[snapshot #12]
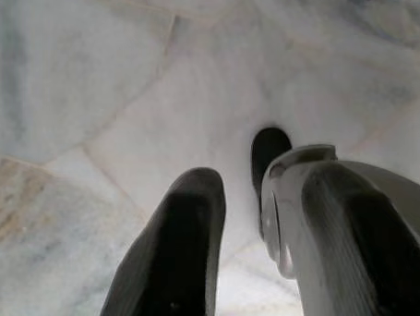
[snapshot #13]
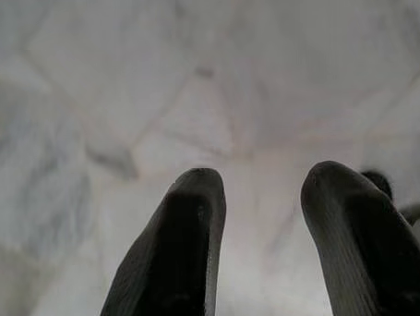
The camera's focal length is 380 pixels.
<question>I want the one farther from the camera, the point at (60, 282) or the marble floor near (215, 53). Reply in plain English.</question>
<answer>The point at (60, 282) is the more distant one.</answer>
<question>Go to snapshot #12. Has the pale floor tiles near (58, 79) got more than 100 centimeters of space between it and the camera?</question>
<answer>no</answer>
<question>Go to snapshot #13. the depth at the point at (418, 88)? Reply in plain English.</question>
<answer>Approximately 59.7 centimeters.</answer>
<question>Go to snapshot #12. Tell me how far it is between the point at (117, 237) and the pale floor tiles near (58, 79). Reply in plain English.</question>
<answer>Estimated: 29.8 centimeters.</answer>
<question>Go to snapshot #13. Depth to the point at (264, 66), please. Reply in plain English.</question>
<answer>Around 65.9 centimeters.</answer>
